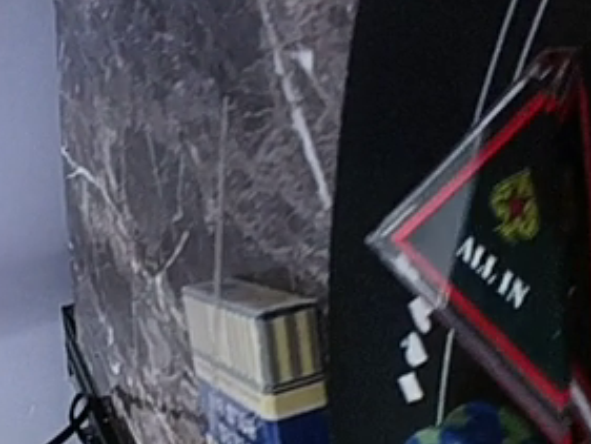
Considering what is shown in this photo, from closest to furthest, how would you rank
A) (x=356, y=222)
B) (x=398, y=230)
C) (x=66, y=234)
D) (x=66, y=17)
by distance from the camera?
(x=398, y=230), (x=356, y=222), (x=66, y=17), (x=66, y=234)

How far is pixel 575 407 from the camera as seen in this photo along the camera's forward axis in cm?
12.2

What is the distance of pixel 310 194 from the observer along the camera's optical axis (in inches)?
8.23

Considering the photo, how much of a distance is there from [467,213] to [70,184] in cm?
44.5

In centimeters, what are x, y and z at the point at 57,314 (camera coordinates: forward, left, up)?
(64.9, 22.2, -8.9)

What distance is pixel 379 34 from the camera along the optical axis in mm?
161

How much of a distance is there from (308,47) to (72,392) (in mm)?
595

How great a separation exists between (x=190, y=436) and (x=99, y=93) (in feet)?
0.660

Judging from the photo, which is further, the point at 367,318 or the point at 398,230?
the point at 367,318

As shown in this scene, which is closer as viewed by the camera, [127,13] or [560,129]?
[560,129]

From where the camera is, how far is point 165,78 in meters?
0.303

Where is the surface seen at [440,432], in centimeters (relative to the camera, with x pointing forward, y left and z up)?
(14.4, -3.1, -4.3)

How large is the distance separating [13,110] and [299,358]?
41.5 cm

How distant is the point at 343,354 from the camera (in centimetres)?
20.2

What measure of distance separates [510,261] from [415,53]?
5.0cm

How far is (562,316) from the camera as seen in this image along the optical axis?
0.121m

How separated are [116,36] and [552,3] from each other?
0.284 metres

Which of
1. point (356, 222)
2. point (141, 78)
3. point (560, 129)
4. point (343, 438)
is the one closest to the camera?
point (560, 129)

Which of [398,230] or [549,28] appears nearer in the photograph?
[549,28]

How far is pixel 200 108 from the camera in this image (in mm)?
272

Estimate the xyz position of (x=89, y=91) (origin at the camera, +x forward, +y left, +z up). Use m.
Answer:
(0.430, 0.128, 0.081)

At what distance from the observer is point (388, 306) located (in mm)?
178

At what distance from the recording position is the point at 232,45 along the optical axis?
0.236 meters
